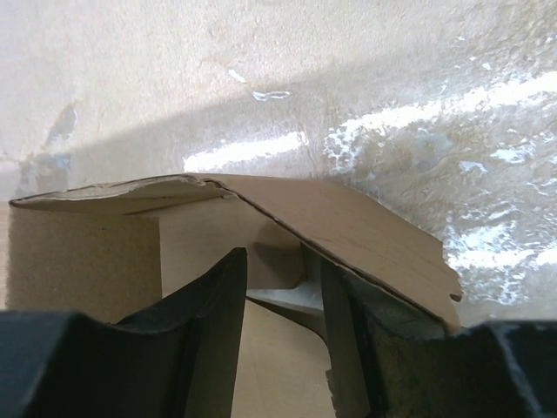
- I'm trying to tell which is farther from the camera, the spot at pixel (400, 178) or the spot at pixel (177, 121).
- The spot at pixel (177, 121)
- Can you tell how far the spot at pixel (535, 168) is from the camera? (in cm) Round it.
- Roughly 12 centimetres
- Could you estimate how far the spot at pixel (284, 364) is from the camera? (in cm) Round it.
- Roughly 17 centimetres
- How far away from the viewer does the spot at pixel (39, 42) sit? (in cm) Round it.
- Roughly 19 centimetres
